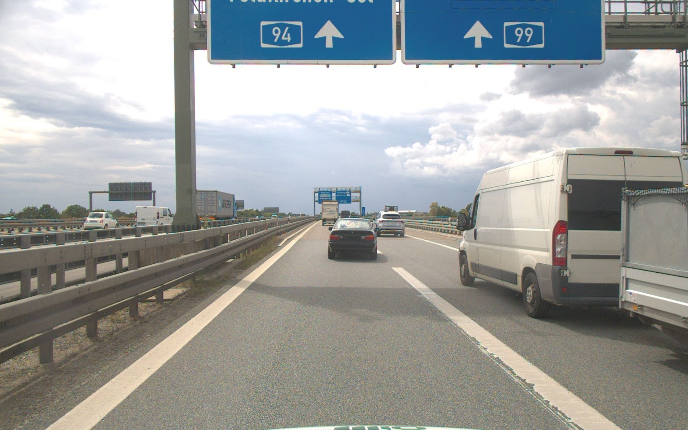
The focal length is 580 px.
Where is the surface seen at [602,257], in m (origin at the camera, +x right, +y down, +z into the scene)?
(3.22, 0.55, 7.37)

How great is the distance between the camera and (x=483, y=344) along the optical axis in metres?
6.93

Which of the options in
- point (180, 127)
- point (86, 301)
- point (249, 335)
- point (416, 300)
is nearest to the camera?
point (86, 301)

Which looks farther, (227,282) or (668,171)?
(227,282)

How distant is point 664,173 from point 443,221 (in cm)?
3819

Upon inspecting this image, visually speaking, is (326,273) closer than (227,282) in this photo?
No

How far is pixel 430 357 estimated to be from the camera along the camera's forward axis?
6.25 m

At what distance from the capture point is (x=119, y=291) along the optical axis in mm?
7161

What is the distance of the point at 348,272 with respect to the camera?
15.2m

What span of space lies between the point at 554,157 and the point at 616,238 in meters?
1.59

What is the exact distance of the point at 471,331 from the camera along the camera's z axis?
767 centimetres

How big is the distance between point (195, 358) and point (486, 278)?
6779 millimetres

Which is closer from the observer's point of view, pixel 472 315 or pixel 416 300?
pixel 472 315

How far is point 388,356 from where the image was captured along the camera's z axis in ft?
20.1

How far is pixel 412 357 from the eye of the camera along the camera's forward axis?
6.21 m

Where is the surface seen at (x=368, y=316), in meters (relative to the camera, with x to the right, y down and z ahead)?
(0.29, 1.50, 8.68)

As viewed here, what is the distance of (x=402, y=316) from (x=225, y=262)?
837 centimetres

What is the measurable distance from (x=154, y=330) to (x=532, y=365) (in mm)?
4871

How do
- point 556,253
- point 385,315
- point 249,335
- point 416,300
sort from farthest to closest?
1. point 416,300
2. point 385,315
3. point 556,253
4. point 249,335

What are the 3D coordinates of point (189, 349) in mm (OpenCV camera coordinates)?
(-1834, 1511, 6634)

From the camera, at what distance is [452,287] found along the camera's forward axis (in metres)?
12.3

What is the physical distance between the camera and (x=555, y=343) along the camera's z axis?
22.8 feet

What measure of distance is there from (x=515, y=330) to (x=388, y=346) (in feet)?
6.96
